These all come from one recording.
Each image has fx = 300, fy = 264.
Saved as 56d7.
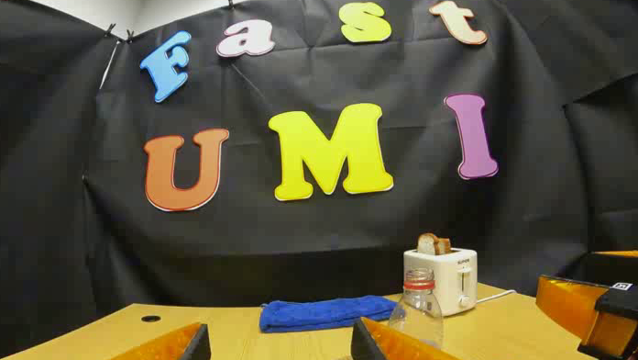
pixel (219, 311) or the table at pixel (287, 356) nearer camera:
table at pixel (287, 356)
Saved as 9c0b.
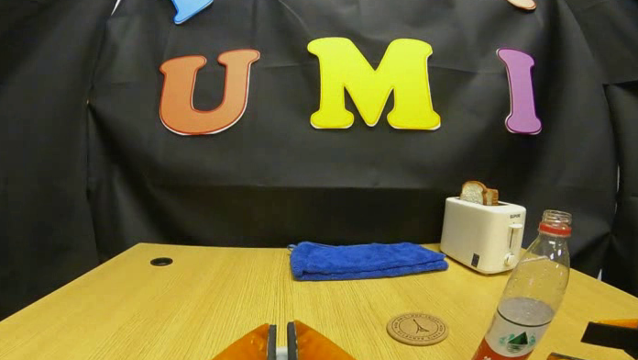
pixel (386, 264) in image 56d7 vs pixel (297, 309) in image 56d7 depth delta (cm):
12.7
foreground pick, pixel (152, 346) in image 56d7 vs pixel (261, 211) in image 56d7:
pixel (152, 346) in image 56d7
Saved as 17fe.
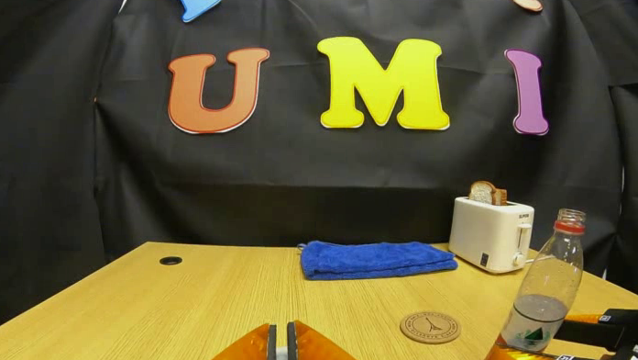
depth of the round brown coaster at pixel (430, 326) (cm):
33.7
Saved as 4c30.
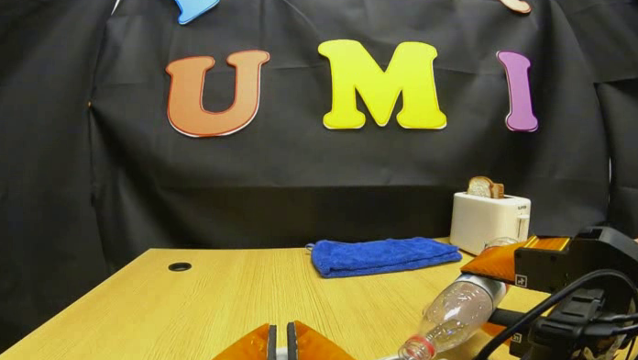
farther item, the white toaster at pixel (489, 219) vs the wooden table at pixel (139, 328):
white toaster
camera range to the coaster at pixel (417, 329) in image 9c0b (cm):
33.4
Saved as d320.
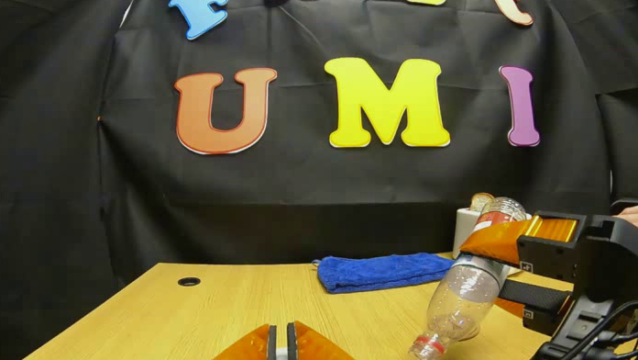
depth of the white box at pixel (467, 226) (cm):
66.8
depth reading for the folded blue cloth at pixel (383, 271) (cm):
59.7
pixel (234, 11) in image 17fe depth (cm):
75.2
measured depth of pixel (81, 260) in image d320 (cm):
58.5
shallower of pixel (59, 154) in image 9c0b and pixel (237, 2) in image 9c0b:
pixel (59, 154) in image 9c0b
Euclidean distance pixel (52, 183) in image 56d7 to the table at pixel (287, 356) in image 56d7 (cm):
93.3
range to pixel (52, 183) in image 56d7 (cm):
66.8
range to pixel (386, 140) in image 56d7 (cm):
84.2
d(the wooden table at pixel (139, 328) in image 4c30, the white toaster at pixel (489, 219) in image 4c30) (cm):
69.7
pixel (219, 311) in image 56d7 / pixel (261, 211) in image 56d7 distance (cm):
34.4
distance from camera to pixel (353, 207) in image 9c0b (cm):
71.7
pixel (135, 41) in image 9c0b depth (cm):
72.6
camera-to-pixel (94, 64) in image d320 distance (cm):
68.1
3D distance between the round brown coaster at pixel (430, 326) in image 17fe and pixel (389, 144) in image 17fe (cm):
50.0
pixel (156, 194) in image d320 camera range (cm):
73.3
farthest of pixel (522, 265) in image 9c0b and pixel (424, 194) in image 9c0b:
pixel (424, 194) in image 9c0b
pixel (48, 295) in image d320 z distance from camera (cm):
44.8
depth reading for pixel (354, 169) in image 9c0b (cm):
71.5
